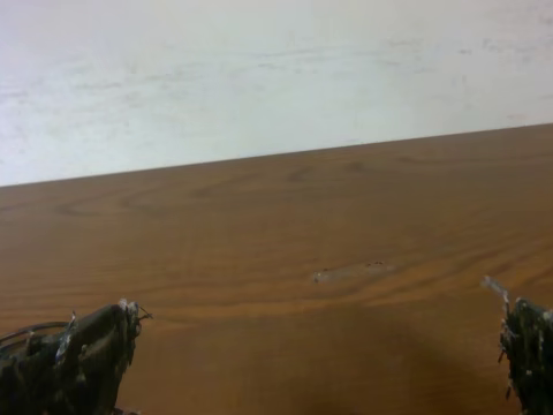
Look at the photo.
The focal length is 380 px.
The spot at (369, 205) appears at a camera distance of 44.7 cm.
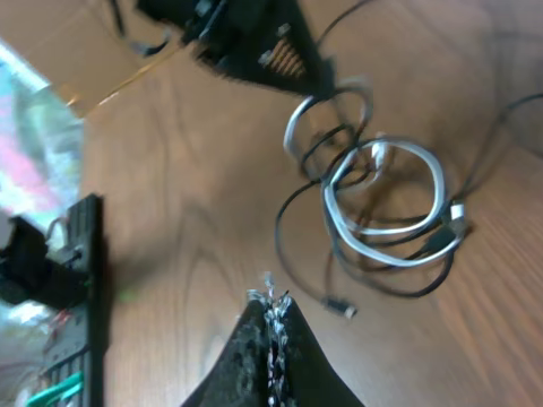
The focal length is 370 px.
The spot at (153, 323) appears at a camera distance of 46.4 cm.
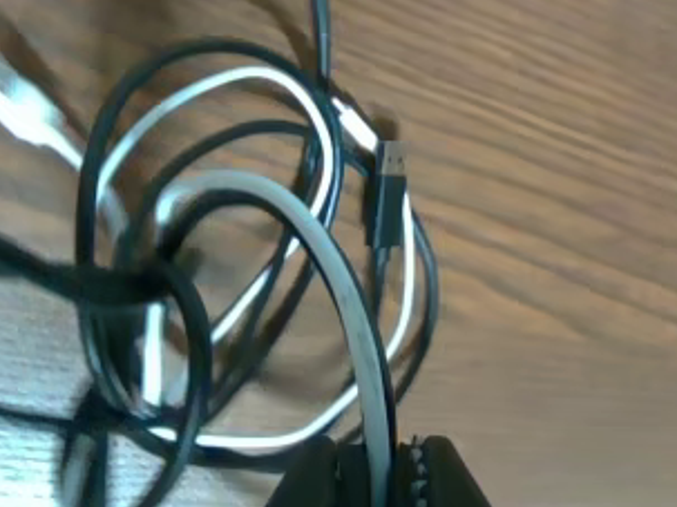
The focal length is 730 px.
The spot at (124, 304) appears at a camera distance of 24.8 cm.
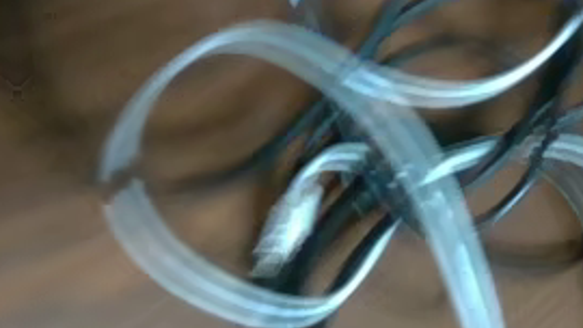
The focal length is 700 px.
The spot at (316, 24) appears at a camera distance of 25.7 cm.
